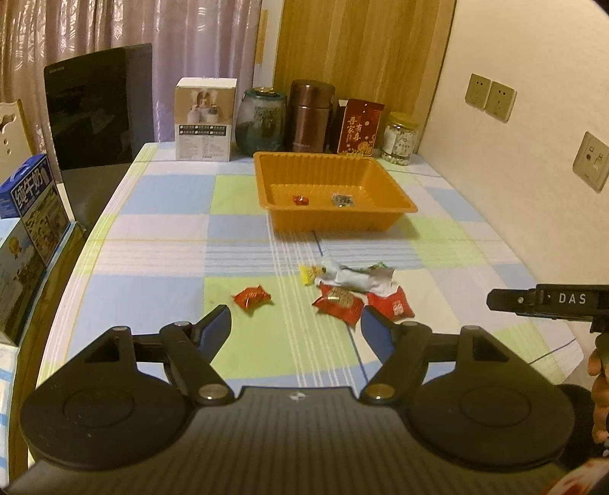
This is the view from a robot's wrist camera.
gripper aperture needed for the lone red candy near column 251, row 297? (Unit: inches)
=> 1.6 in.
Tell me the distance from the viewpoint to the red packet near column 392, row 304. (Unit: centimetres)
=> 34.3 cm.
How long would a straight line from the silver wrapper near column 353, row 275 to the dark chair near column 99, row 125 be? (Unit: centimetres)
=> 82.7 cm.
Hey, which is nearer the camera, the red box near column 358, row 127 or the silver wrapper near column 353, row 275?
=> The silver wrapper.
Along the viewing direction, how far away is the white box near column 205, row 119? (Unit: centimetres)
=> 55.9 cm.
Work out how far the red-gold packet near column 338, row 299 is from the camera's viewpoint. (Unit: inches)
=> 13.2 in.
